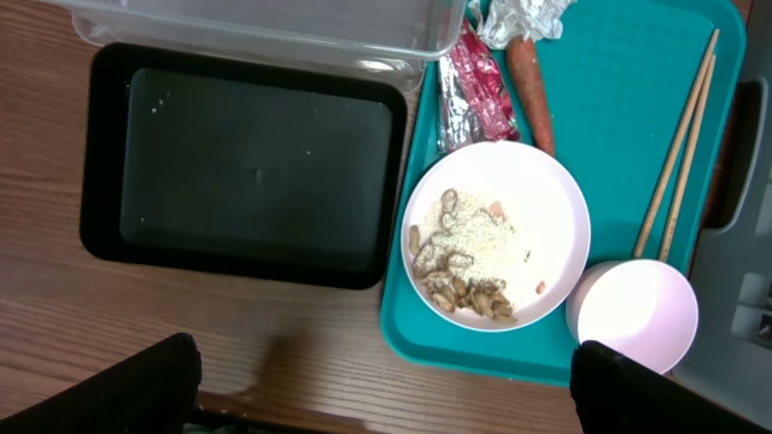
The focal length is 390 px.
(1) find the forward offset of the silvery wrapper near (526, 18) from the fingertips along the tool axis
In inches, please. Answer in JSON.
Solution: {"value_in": 12.7}
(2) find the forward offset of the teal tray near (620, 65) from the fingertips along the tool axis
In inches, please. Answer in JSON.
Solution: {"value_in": 13.7}
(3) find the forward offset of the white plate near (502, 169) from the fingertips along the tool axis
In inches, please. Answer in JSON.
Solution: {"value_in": 11.6}
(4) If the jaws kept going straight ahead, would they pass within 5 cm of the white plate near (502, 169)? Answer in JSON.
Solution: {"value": false}
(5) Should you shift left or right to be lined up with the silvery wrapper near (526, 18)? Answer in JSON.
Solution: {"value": "right"}
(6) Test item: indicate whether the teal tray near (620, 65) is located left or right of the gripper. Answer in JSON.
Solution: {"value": "right"}
